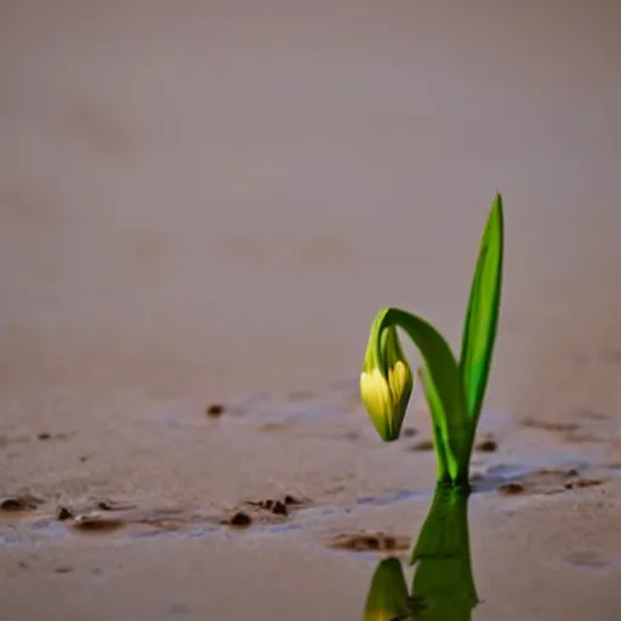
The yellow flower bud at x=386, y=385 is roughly 10 mm across.
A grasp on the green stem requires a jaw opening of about 7 mm.
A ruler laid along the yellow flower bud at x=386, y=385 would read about 21 mm.
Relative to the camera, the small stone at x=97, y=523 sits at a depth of 367 mm.
